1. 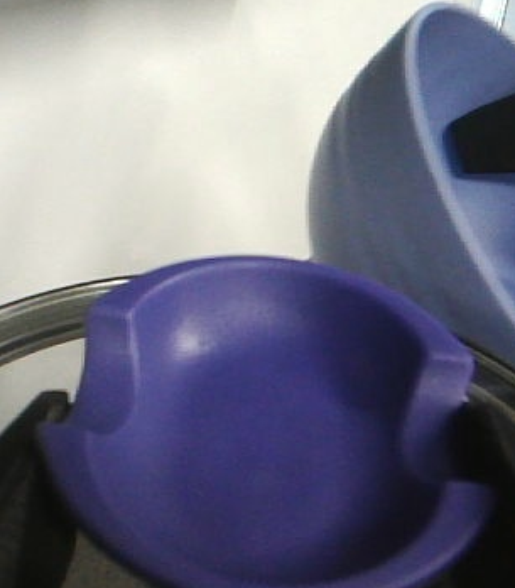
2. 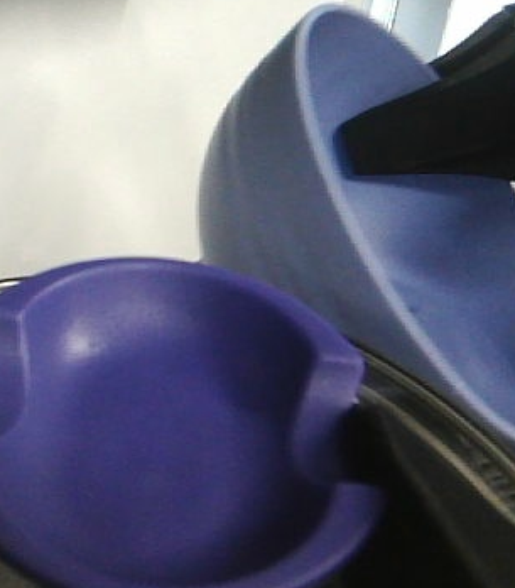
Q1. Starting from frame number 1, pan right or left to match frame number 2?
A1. right

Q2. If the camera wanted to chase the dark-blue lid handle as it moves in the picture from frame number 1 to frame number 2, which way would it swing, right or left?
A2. left

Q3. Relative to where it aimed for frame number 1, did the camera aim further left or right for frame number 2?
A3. right

